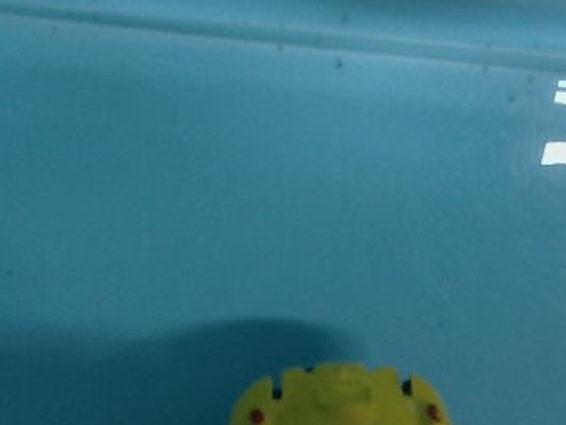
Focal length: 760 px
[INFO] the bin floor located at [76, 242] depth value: 0.16 metres.
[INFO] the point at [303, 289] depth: 0.17 metres.
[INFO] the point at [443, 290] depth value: 0.17 metres.
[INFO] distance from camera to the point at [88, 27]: 0.15 metres.
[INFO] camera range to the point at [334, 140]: 0.16 metres.
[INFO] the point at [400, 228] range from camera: 0.17 metres.
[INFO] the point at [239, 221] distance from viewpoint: 0.17 metres.
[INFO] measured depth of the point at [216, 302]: 0.17 metres.
